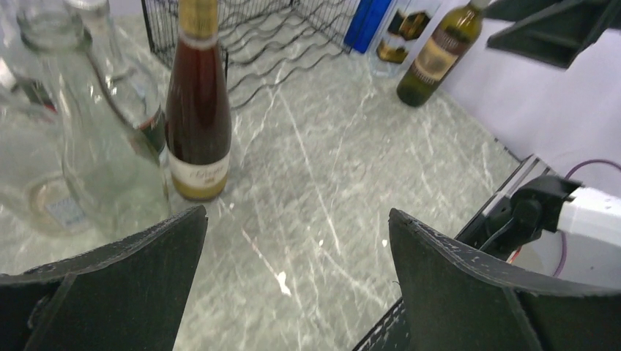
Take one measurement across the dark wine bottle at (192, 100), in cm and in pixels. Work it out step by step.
Physical size ≈ 5.9 cm
Edge pixels: (167, 100), (228, 100)
Size in pixels = 228 - 167 = 61 px
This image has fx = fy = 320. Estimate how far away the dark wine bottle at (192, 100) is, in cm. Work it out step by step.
Distance from the camera = focal length × physical size / size in pixels = 320 × 5.9 / 61 = 31.0 cm
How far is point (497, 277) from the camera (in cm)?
7.1
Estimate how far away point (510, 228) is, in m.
0.502
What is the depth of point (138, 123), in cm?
36.1
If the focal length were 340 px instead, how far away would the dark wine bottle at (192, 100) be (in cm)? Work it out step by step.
Distance from the camera = focal length × physical size / size in pixels = 340 × 5.9 / 61 = 32.9 cm
